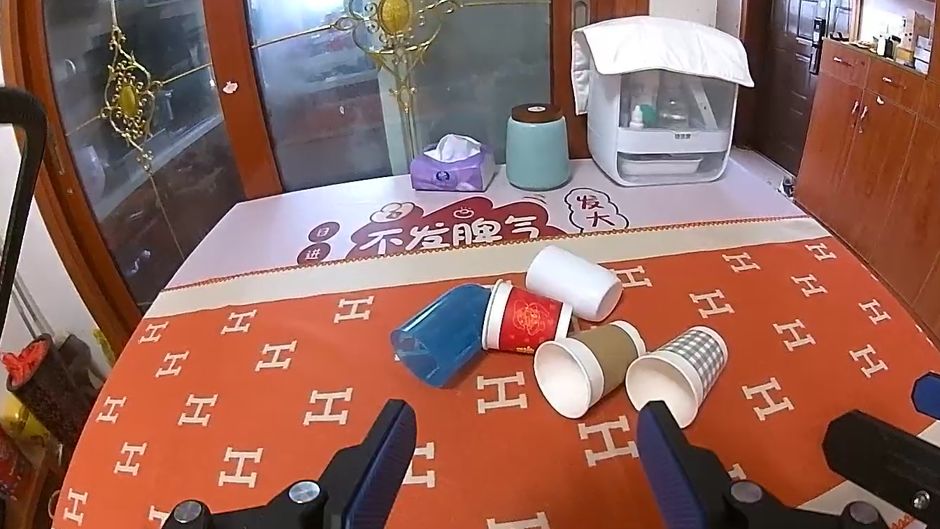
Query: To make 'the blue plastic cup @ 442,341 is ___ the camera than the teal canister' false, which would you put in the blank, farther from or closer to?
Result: farther from
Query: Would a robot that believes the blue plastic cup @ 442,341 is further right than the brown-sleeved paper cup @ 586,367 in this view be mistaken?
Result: yes
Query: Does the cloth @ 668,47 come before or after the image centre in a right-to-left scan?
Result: before
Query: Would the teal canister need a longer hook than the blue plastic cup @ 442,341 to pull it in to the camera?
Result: yes
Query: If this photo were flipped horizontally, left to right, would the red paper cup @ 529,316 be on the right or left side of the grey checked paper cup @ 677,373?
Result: right
